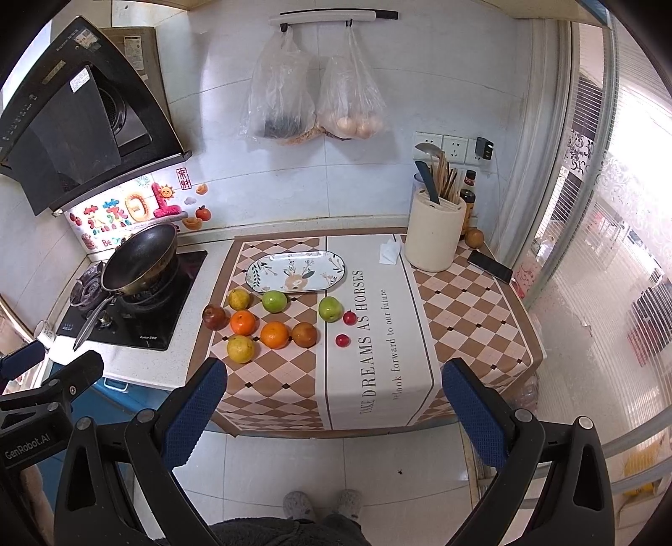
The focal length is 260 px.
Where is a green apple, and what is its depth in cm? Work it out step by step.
Position in the image: (330, 305)
Edge pixels: (321, 300), (339, 318)
Apparent size = sqrt((339 - 321)^2 + (318 - 300)^2) = 25 px
Actual size ≈ 5.8 cm
Distance = focal length * actual size / apparent size = 260 * 5.8 / 25 = 60.3 cm
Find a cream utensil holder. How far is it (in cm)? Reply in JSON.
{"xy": [435, 226], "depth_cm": 61.4}
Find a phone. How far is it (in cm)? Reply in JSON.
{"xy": [498, 270], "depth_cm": 69.6}
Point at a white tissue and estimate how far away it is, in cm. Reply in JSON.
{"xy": [390, 249], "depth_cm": 76.4}
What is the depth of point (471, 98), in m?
0.53
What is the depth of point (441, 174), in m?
0.58
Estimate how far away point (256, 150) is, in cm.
66.6
